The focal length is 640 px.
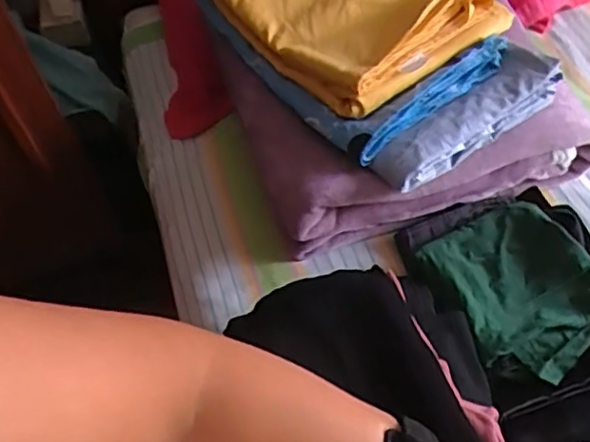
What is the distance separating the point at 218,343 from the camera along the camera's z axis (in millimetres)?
334

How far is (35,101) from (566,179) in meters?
0.826

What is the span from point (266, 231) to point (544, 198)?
43.8 centimetres

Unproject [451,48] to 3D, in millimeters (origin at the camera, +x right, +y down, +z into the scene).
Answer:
(222, -244, 898)

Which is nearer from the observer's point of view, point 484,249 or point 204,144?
point 484,249

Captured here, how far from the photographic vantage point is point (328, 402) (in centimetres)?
33.5

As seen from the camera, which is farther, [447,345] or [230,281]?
[230,281]

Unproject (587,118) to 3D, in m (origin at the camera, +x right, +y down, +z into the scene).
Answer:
(0.432, -0.152, 0.915)

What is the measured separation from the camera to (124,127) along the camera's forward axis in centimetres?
125.9

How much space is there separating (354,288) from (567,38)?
0.760 metres

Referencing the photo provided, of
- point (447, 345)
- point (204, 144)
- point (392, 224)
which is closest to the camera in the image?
point (447, 345)

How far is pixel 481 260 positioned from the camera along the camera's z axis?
87.0cm

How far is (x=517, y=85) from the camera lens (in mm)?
870

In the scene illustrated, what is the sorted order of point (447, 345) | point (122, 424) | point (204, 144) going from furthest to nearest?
point (204, 144) → point (447, 345) → point (122, 424)

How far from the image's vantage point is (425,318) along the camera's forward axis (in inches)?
30.22

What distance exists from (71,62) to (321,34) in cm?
50.9

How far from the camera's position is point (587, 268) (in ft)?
2.671

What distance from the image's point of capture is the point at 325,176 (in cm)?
82.9

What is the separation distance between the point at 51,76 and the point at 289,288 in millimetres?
638

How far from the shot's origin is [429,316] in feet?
2.523

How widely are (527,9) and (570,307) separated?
0.702m

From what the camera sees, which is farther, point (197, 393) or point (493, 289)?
point (493, 289)

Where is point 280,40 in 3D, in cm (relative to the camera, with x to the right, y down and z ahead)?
(-2.1, -27.3, 98.1)
